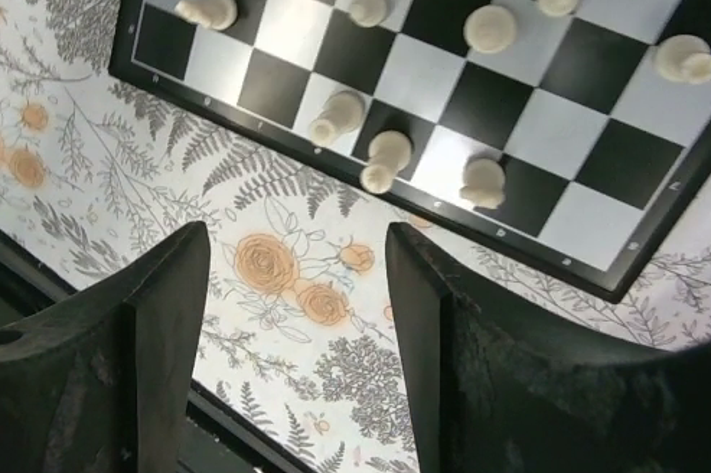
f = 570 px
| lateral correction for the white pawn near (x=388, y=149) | Right by 4 centimetres. |
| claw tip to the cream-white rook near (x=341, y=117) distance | 12 centimetres. |
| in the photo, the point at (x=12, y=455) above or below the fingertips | Below. |
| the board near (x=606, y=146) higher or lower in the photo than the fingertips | Higher. |
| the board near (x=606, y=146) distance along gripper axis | 8 centimetres. |
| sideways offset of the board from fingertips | Right by 13 centimetres. |
